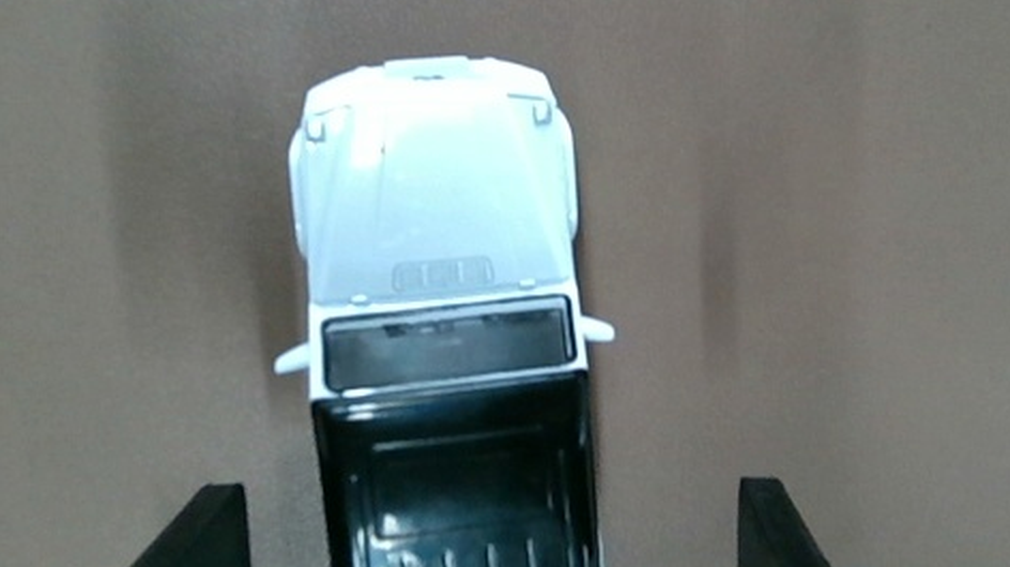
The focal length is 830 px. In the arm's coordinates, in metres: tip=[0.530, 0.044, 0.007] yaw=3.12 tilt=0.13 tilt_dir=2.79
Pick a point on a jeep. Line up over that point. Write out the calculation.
Jeep: at (439, 369)
Spot straight below the gripper: (498, 498)
Gap right in the image ≈ -0.010 m
Gap up in the image ≈ 0.037 m
Image right, in the arm's axes = (cos(yaw), sin(yaw)) = (cos(3.12), sin(3.12)) = (-1.000, 0.022)
Image up, in the arm's axes = (-sin(yaw), cos(yaw)) = (-0.022, -1.000)
Move = gap right * image right + gap up * image up = -0.010 * (-1.000, 0.022) + 0.037 * (-0.022, -1.000) = (0.009, -0.037) m
New position = tip + move = (0.530, 0.044) + (0.009, -0.037) = (0.539, 0.007) m
Distance to move = sqrt(0.009^2 + (-0.037)^2) = 0.038 m
Lined up to begin with (within 0.02 m)? 0.038 >= 0.02, so no
